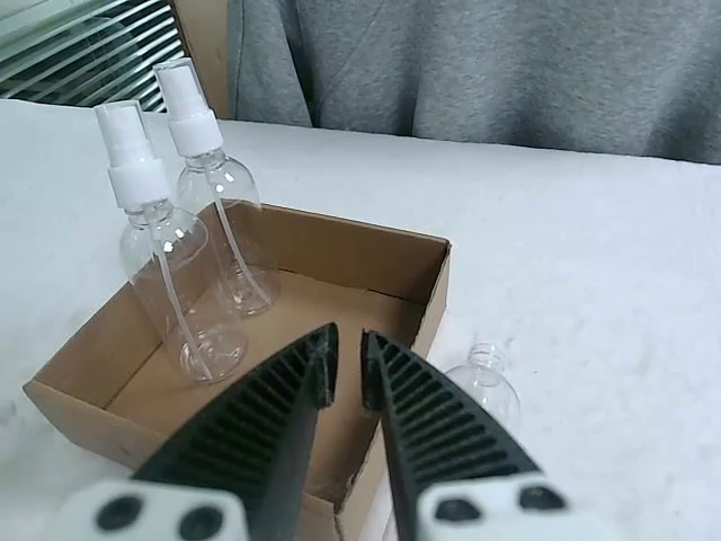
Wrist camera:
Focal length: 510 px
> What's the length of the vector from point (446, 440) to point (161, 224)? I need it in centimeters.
18.7 centimeters
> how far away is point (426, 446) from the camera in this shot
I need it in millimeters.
91 millimeters
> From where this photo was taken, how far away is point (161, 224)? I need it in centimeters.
23.5 centimeters
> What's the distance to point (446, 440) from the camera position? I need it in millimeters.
93 millimeters
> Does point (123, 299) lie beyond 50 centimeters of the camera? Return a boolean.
false
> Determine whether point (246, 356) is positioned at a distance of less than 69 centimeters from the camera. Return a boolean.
true
